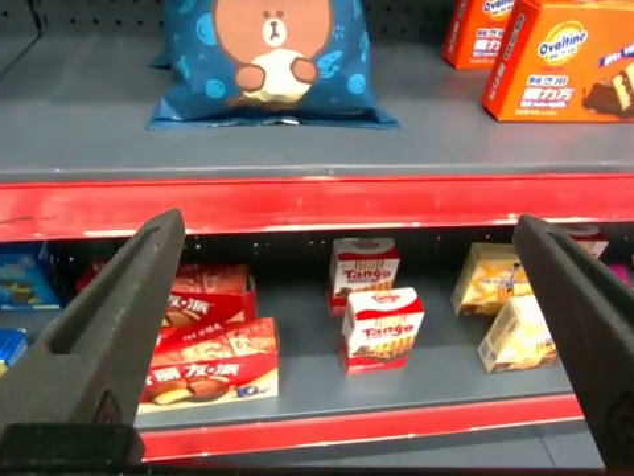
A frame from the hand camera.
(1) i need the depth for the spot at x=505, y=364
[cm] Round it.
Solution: about 70 centimeters
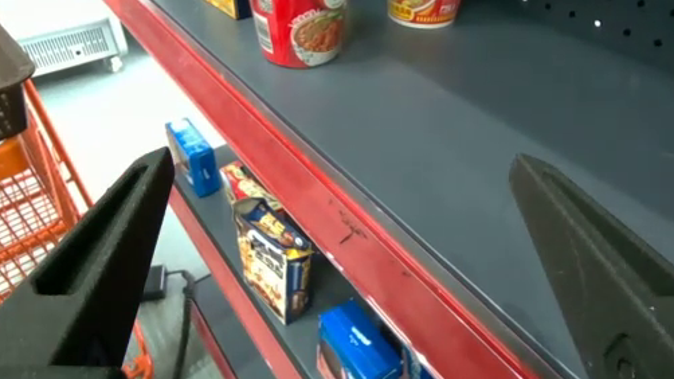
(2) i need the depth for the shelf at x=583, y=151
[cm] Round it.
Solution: about 32 centimeters
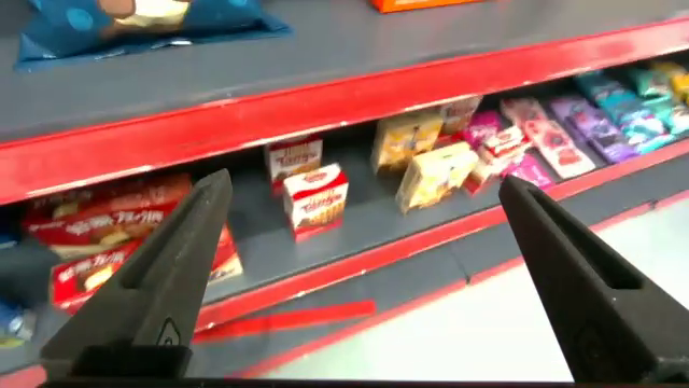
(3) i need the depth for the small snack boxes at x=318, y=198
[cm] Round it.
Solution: about 61 centimeters
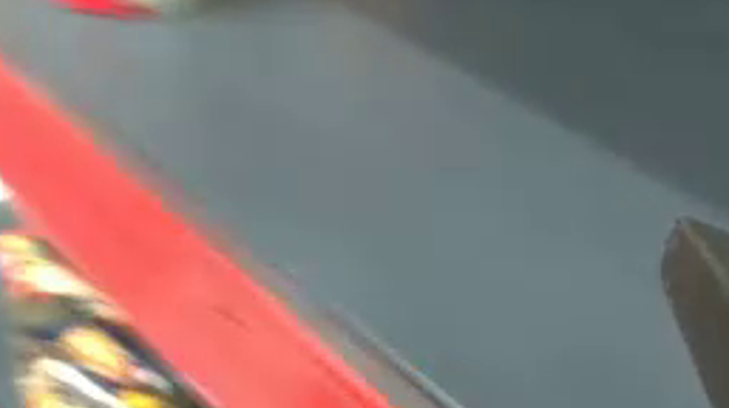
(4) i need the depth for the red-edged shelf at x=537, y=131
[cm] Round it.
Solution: about 35 centimeters
